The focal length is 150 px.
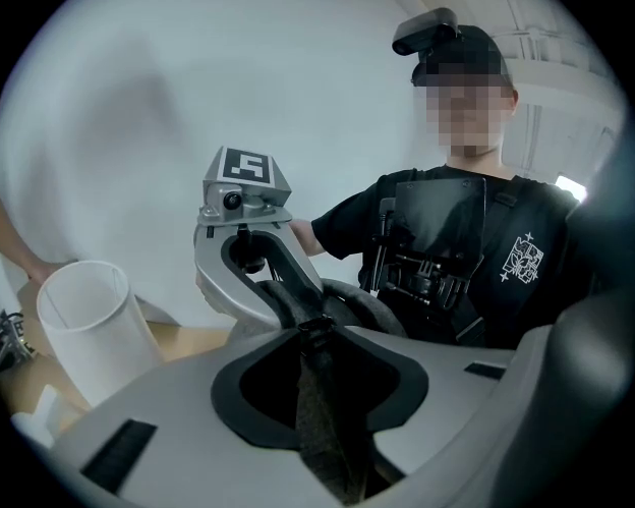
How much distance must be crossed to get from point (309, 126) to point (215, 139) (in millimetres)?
274

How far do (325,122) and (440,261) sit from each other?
511 mm

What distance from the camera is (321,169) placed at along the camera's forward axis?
46.9 cm

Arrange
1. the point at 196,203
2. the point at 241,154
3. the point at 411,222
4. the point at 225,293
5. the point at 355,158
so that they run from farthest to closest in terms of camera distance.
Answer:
the point at 355,158 > the point at 196,203 > the point at 411,222 > the point at 241,154 > the point at 225,293

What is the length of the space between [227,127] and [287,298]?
1.461 ft

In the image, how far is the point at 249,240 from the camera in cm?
14.2

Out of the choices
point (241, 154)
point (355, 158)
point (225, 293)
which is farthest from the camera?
point (355, 158)

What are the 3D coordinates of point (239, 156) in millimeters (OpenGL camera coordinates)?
(-86, 107, -142)

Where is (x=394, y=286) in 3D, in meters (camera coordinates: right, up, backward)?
(0.114, -0.049, -0.211)

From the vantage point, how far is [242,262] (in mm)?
164

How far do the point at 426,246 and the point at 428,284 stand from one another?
0.048 m

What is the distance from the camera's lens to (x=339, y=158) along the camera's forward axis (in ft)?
1.568

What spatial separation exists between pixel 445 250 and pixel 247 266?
0.238 meters

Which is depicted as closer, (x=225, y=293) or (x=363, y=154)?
(x=225, y=293)

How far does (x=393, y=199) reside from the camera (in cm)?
21.2

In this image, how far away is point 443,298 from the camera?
0.527 ft

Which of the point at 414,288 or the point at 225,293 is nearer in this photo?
the point at 225,293

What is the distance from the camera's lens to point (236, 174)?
0.132 m

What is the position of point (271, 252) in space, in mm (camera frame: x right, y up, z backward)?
(-46, 1, -148)

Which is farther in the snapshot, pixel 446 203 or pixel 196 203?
pixel 196 203

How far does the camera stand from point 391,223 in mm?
212

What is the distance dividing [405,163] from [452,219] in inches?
23.73

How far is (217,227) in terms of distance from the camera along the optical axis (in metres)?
0.124
